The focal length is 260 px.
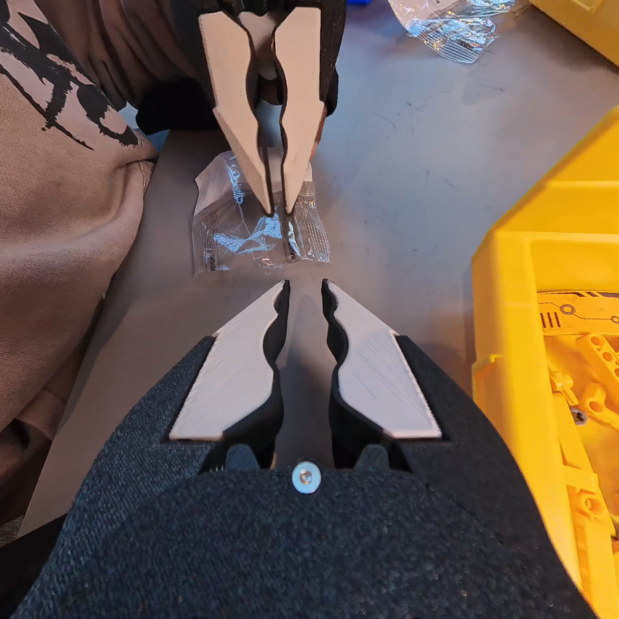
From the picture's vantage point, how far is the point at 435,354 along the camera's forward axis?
0.509 ft

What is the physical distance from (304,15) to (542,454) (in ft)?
0.737

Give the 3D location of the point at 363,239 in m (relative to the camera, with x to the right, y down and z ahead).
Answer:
(0.041, -0.053, 0.197)

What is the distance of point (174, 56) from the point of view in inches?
9.42

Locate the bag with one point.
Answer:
[241, 241]

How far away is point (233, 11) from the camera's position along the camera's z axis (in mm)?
145

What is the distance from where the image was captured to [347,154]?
0.775 feet

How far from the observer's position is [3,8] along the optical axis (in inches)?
7.06

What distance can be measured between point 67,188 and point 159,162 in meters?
0.112

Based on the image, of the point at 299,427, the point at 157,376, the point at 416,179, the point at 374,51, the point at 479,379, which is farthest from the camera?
the point at 374,51

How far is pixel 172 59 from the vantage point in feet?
0.800

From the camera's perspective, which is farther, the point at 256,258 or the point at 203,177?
the point at 203,177

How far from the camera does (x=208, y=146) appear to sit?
27.7 centimetres

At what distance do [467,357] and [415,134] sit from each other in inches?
7.91

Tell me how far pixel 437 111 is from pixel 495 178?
94 millimetres

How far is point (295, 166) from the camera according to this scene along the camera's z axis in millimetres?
160

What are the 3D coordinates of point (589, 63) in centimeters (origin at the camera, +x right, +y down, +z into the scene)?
(24.7, -21.6, 22.9)

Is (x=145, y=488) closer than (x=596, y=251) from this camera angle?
Yes
